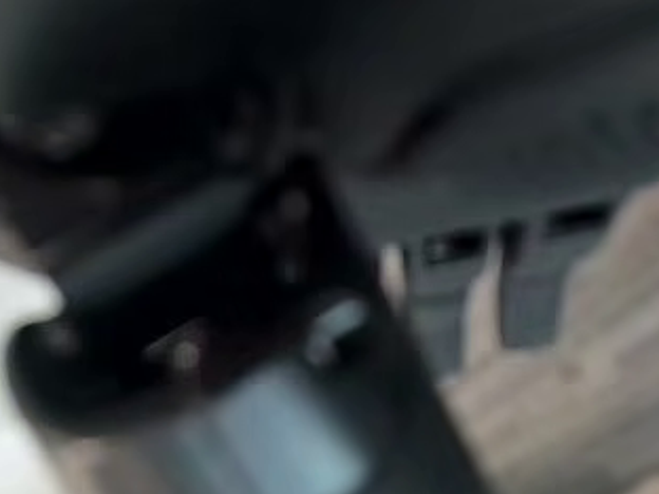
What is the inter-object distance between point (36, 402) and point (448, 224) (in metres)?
0.051

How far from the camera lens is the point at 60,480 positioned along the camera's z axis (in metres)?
0.057

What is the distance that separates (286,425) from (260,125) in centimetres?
2.9

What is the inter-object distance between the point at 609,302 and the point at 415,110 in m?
0.838

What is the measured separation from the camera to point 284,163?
0.066 m

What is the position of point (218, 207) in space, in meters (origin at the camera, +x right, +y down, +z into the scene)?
(-0.011, -0.004, 0.063)

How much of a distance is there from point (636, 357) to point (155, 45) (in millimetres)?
864

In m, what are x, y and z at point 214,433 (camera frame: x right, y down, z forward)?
(-0.010, 0.017, 0.054)

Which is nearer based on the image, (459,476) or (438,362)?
(459,476)

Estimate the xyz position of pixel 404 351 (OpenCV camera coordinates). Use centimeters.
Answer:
(0.8, 1.1, 6.8)

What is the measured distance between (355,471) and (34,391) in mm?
33

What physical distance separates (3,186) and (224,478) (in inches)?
1.38

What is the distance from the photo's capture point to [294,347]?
0.060 m

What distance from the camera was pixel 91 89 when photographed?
61mm

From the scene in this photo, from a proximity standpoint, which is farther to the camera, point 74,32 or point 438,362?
point 438,362

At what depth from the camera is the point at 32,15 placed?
0.185 feet

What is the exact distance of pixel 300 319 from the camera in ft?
0.203

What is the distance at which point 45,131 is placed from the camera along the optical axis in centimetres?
6.2

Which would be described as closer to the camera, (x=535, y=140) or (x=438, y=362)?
(x=535, y=140)

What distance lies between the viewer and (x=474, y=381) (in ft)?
3.439

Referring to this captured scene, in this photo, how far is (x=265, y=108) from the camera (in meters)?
0.065
